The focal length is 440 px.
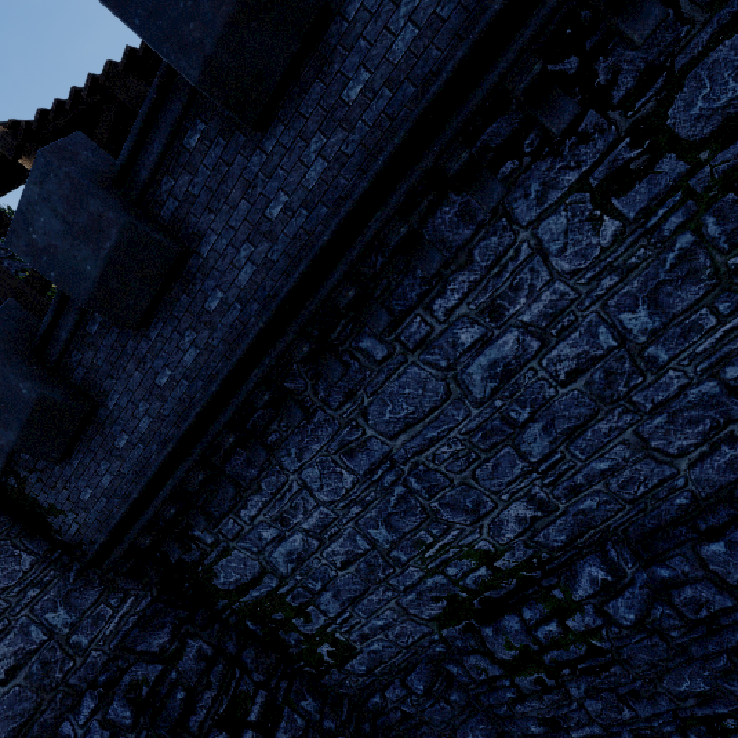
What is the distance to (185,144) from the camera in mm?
5136

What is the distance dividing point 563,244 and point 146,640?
9.49 meters

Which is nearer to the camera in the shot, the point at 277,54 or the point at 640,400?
the point at 277,54

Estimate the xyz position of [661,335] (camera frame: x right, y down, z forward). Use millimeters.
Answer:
(3659, -405, 5695)

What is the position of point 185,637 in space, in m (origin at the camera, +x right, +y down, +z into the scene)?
(-3.54, 5.19, 8.22)

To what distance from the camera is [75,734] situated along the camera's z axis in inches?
242

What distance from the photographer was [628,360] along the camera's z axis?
5.86m

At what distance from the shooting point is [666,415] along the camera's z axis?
606 centimetres

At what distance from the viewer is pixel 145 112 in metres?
5.08

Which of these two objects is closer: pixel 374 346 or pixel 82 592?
pixel 374 346

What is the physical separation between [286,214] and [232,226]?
71 cm

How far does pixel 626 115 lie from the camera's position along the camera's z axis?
4.92m

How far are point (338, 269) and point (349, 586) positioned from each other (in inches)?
230

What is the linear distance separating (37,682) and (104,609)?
1.36m

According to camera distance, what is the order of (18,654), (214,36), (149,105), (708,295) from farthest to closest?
(18,654)
(708,295)
(149,105)
(214,36)

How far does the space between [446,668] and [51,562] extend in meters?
7.68

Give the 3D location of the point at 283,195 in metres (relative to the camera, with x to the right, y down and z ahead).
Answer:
(-1.01, -2.03, 5.20)

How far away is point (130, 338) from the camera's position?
6.18 m

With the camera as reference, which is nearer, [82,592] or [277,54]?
[277,54]

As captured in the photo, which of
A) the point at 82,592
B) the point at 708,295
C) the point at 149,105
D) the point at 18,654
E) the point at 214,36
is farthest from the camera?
the point at 82,592

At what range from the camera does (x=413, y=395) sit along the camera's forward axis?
21.2 feet

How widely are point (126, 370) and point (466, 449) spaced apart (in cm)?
519

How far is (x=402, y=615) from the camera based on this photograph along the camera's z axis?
812cm
